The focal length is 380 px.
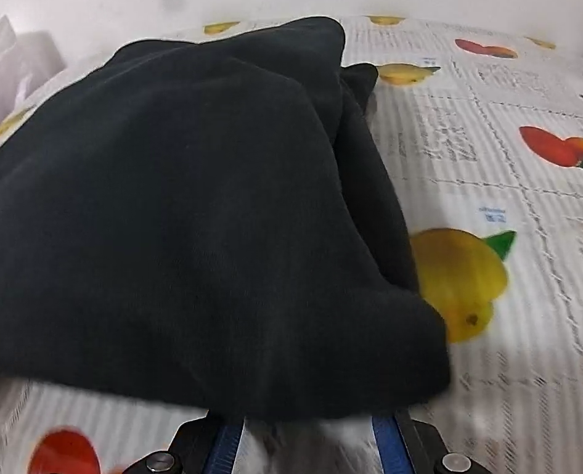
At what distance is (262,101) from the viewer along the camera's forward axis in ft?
0.458

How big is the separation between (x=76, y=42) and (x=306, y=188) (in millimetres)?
710

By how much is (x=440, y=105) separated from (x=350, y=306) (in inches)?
9.16

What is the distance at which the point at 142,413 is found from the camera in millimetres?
125

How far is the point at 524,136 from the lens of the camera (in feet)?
0.769

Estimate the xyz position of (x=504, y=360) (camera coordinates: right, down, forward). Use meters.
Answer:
(0.081, 0.045, 0.123)

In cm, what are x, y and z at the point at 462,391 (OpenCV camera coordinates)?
(6.1, 5.3, 11.8)

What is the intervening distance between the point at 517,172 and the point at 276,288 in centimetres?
18.4

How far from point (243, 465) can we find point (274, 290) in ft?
0.204

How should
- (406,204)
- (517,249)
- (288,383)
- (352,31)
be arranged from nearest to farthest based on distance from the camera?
1. (288,383)
2. (517,249)
3. (406,204)
4. (352,31)

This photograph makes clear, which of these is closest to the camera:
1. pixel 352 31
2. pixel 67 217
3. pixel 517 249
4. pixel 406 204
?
pixel 67 217

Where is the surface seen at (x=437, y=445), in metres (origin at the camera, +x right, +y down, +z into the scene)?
(0.035, 0.049, 0.077)

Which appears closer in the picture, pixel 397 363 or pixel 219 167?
pixel 397 363

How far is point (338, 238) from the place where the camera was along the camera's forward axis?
10.9 centimetres

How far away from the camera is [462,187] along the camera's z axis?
0.197 meters

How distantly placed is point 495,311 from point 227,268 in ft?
0.357

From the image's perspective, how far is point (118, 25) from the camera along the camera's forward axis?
1.795ft

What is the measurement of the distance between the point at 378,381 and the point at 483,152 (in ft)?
0.610

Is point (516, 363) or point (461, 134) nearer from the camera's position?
point (516, 363)

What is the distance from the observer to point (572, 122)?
0.828ft

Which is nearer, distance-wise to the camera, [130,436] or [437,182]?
[130,436]

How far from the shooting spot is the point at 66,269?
4.29 inches

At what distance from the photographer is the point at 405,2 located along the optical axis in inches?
18.79
